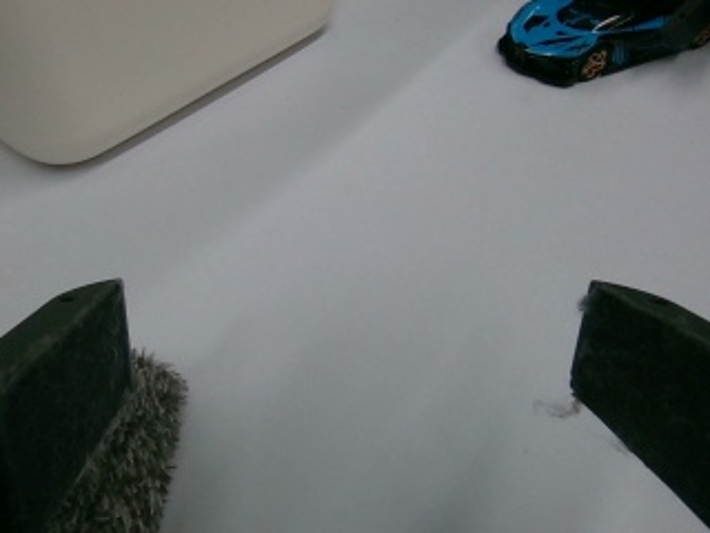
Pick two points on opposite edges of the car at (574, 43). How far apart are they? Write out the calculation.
Real span ≈ 13.4 cm
Edges: (498, 43), (706, 43)
Span in the image = 706 - 498 = 208 px
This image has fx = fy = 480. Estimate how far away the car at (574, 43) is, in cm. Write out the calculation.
Depth = focal length × real span / span in the image = 480 × 13.4 / 208 = 30.9 cm
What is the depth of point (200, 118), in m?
0.289
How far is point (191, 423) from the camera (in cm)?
16.7
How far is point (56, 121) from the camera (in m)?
0.231
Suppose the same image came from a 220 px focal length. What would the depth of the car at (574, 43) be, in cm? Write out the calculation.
Depth = focal length × real span / span in the image = 220 × 13.4 / 208 = 14.2 cm
